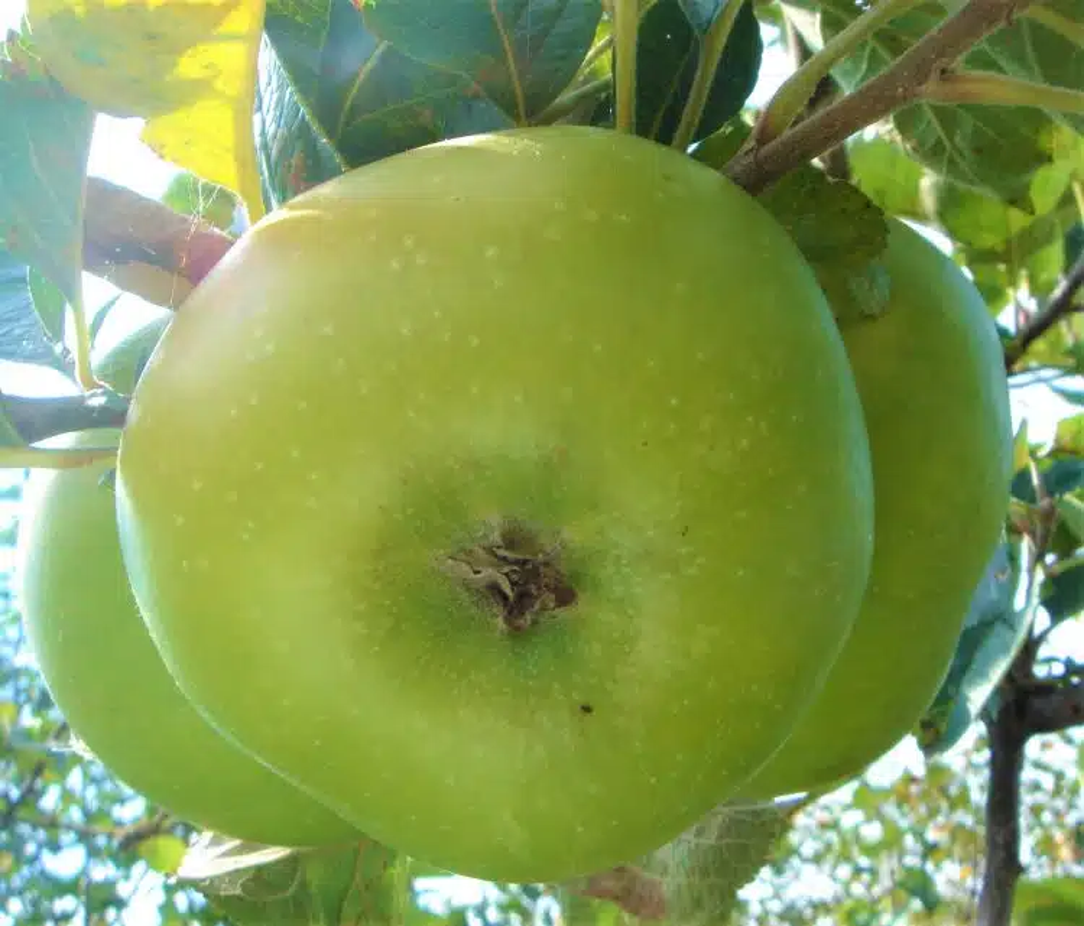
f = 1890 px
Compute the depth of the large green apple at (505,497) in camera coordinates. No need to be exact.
~8 in

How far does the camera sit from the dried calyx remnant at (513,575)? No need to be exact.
~8 in

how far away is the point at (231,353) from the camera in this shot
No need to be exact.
~8 in

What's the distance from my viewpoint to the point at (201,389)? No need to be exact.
~8 in

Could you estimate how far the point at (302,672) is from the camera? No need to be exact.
~8 in

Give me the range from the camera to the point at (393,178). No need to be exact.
~8 in

